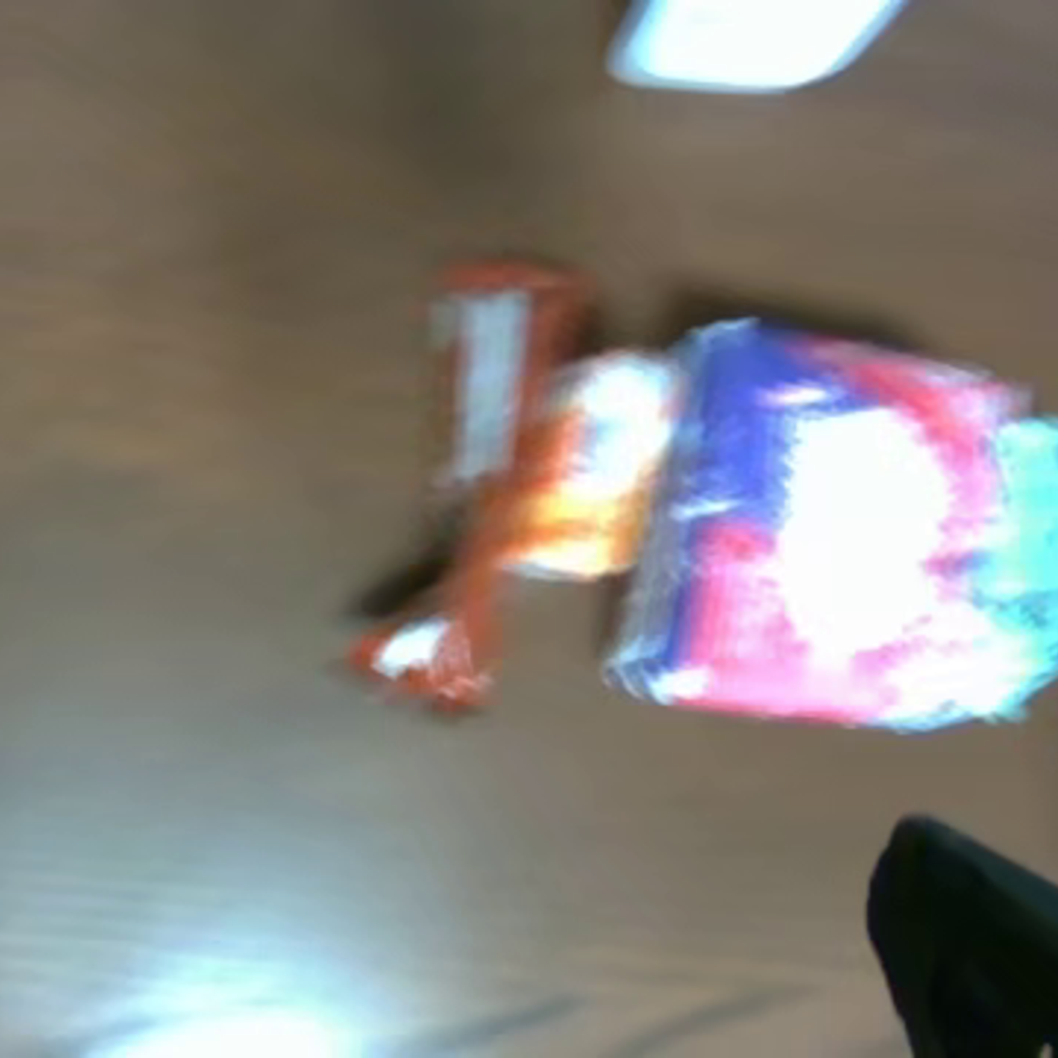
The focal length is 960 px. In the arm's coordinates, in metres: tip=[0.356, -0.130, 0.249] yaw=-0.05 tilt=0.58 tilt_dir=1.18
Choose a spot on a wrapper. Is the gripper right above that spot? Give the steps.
Wrapper: at (868, 583)
Where the gripper would land: (257, 684)
Offset right in the picture ~ 0.202 m
Offset up in the picture ~ 0.038 m
Picture right, in the arm's axes = (cos(yaw), sin(yaw)) = (cos(-0.05), sin(-0.05)) = (0.999, -0.050)
Picture up, in the arm's axes = (-sin(yaw), cos(yaw)) = (0.050, 0.999)
Move = offset right * picture right + offset up * picture up = 0.202 * (0.999, -0.050) + 0.038 * (0.050, 0.999) = (0.204, 0.028) m
New position = tip + move = (0.356, -0.130) + (0.204, 0.028) = (0.560, -0.102) m
Distance to move = sqrt(0.204**2 + 0.028**2) = 0.206 m
Lined up (within 0.02 m)? 0.206 >= 0.02, so no
